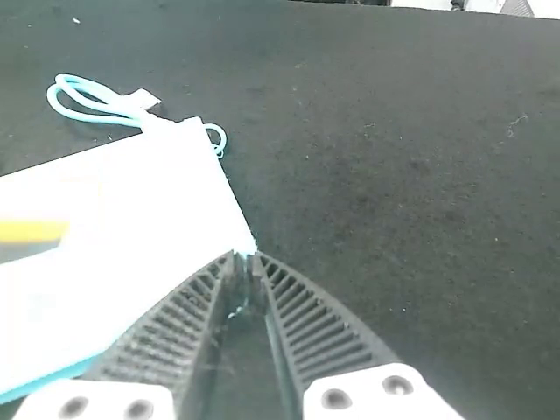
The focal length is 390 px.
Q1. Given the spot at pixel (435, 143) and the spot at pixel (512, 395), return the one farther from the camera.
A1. the spot at pixel (435, 143)

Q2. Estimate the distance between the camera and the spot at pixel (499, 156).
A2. 26.5 centimetres

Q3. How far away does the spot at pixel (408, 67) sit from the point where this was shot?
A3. 32.1 centimetres

